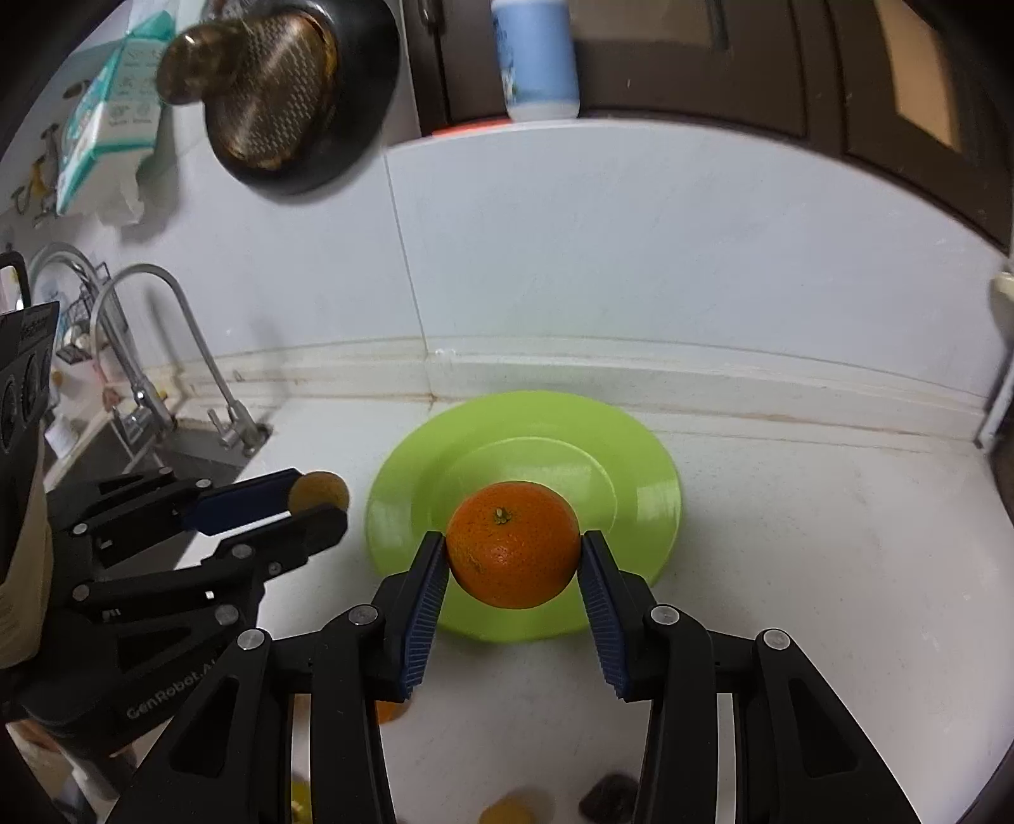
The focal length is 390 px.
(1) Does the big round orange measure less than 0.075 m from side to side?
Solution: yep
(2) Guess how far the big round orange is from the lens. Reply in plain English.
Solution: Its depth is about 0.105 m.
